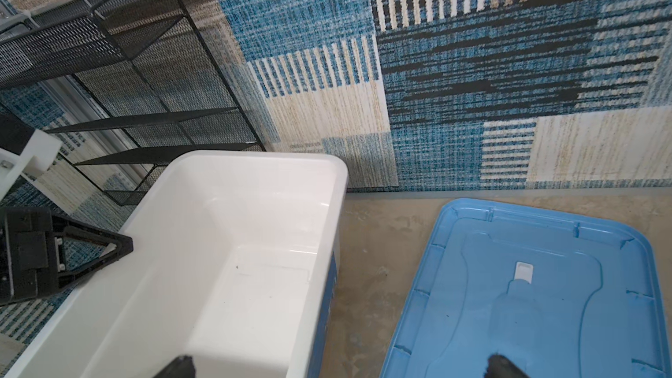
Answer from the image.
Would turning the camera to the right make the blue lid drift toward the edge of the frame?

no

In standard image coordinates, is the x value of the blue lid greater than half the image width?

yes

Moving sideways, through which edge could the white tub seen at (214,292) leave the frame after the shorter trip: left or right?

left

